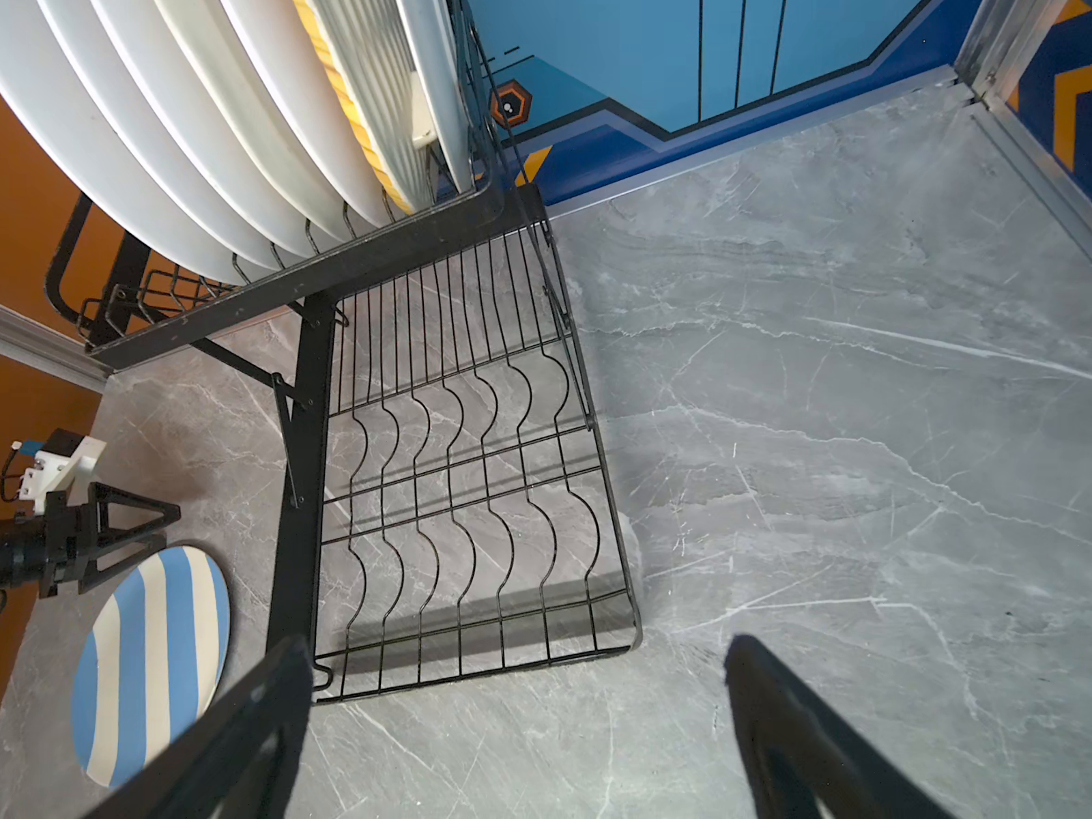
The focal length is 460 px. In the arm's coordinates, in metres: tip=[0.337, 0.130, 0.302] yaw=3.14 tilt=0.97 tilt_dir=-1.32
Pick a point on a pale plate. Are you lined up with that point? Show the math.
Pale plate: pixel (284, 151)
Where the gripper would land if lowered vertically: (653, 651)
Offset right in the picture ≈ -0.108 m
Offset up in the picture ≈ 0.182 m
Picture right, in the arm's axes = (cos(yaw), sin(yaw)) = (cos(3.14), sin(3.14)) = (-1.000, 0.002)
Picture up, in the arm's axes = (-sin(yaw), cos(yaw)) = (-0.002, -1.000)
Move = offset right · picture right + offset up · picture up = -0.108 · (-1.000, 0.002) + 0.182 · (-0.002, -1.000) = (0.108, -0.182) m
Goal = tip + move = (0.337, 0.130) + (0.108, -0.182) = (0.445, -0.052) m
Distance to move = √(0.108² + (-0.182)²) = 0.212 m
Lined up (within 0.02 m)? 0.212 ≥ 0.02, so no
